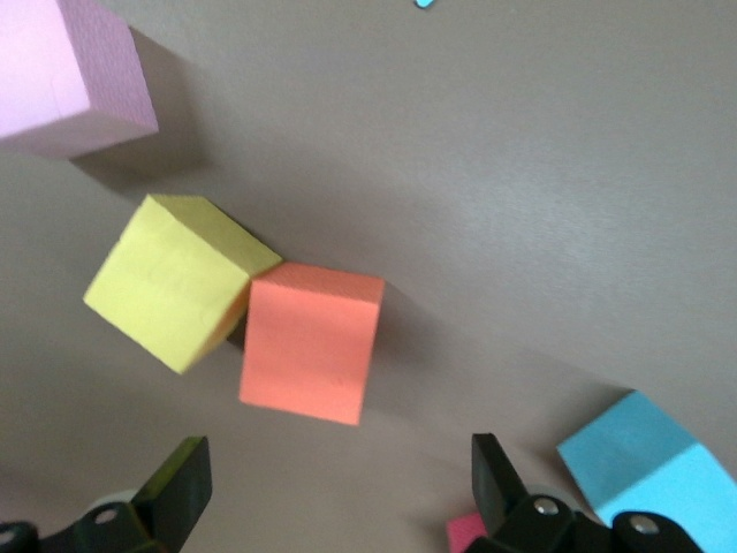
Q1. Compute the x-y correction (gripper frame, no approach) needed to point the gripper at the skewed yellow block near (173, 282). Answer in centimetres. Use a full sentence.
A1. Move the gripper 8.2 cm to the left and 5.2 cm up.

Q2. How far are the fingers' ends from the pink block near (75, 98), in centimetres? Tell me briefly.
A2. The pink block near (75, 98) is 18.9 cm away.

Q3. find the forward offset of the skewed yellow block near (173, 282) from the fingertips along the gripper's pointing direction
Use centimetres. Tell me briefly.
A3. 5.2 cm or so.

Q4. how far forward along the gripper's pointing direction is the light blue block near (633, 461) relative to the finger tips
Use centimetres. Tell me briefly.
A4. 5.4 cm or so.

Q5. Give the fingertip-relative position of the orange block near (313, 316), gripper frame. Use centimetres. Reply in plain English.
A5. Estimate: 1.5 cm to the left, 3.7 cm up and 4.7 cm forward.

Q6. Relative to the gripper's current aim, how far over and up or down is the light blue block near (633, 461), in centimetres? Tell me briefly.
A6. Roughly 14.4 cm to the right and 3.9 cm down.

